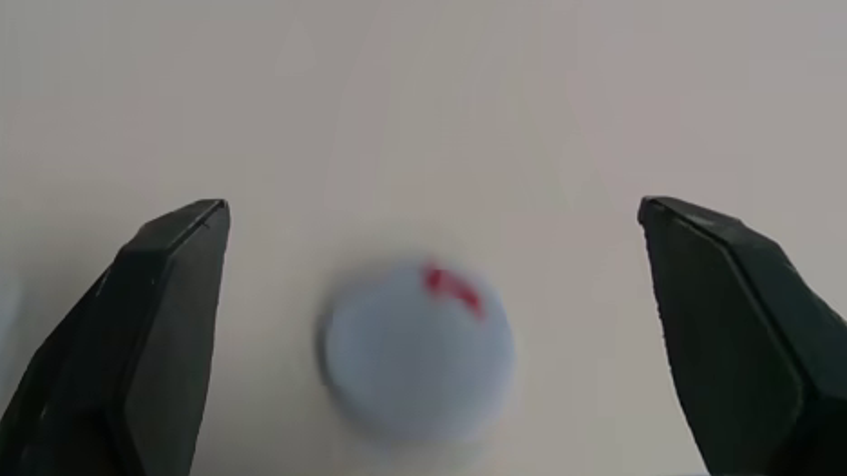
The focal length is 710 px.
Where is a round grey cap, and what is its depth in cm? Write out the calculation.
Location: (417, 348)
Endpoints: (315, 351), (513, 351)
Span in pixels = 513 - 315 = 198 px
True span ≈ 5.1 cm
Depth = focal length * true span / span in pixels = 710 * 5.1 / 198 = 18.3 cm
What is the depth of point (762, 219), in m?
0.213
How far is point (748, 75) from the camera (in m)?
0.249
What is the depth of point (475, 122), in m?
0.230
